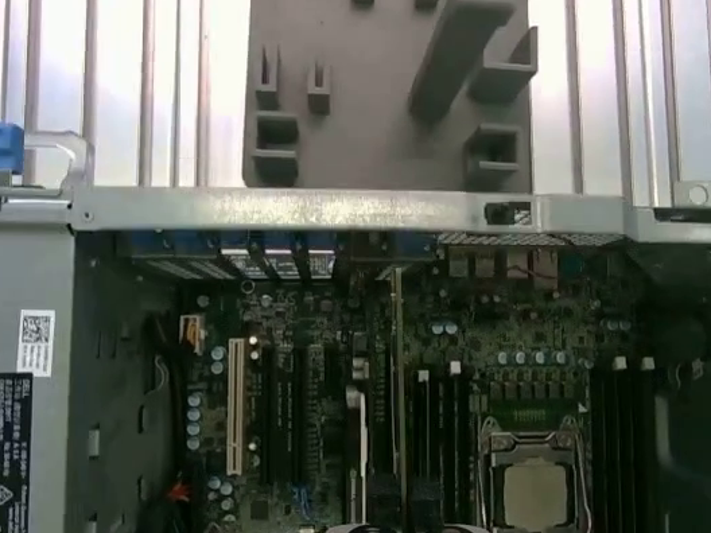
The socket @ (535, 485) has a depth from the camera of 13.6 in.
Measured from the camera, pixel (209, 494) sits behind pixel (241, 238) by 3.6 in.
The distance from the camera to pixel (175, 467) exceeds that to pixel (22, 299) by 4.9 in.
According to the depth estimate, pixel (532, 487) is 13.6 in from the camera.
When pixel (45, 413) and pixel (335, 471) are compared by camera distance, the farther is pixel (335, 471).
